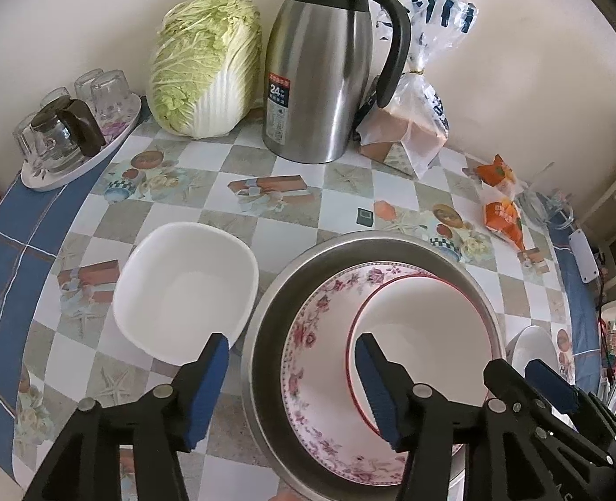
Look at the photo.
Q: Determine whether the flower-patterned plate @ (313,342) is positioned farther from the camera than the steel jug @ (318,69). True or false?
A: False.
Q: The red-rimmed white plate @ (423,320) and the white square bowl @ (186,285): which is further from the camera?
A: white square bowl
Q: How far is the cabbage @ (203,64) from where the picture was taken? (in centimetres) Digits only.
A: 23.0
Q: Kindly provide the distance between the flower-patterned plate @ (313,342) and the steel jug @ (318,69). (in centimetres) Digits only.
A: 27.4
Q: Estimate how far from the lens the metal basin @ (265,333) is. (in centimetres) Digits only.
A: 18.0
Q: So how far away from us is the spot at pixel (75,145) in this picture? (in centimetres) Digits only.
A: 28.1
